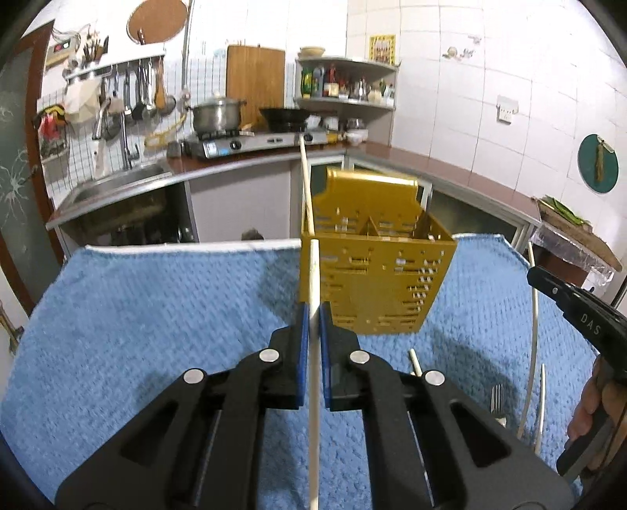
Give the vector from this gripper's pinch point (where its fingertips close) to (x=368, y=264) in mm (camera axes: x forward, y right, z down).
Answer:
(84, 50, -22)

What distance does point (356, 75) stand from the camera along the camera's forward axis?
1.475m

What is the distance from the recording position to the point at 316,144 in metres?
1.290

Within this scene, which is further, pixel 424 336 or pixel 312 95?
pixel 312 95

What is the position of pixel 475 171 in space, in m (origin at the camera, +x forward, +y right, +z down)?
(1.262, 1.058, -0.512)

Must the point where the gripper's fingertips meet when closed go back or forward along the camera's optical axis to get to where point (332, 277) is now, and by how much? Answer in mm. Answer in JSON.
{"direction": "forward", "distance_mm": 94}

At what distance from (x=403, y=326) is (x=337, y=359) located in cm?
22.3

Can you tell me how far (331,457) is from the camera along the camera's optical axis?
149 mm

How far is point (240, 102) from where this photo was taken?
97.5cm

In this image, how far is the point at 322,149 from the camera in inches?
48.64

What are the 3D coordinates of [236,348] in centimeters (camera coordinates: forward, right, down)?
(24.0, -8.4, 10.7)

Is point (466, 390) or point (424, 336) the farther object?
point (424, 336)

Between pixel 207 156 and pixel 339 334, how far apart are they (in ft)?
3.289

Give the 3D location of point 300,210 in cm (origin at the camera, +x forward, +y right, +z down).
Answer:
(130.6, -7.0, -21.6)

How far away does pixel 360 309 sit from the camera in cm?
24.5

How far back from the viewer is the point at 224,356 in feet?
0.754

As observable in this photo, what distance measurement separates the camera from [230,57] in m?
1.071

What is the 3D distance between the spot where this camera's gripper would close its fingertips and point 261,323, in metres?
0.164

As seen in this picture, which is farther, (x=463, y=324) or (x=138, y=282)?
(x=138, y=282)

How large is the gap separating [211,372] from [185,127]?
1.411 m

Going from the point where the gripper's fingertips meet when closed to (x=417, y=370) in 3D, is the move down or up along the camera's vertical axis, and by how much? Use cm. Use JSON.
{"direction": "down", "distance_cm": 9.5}

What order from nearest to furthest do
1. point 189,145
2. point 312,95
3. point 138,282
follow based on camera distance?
point 138,282, point 189,145, point 312,95

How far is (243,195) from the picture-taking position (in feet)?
3.595

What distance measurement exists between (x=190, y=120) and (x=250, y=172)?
59.5cm

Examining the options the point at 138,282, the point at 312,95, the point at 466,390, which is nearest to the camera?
the point at 466,390

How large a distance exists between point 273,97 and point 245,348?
1649 millimetres

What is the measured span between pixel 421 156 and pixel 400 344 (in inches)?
59.83
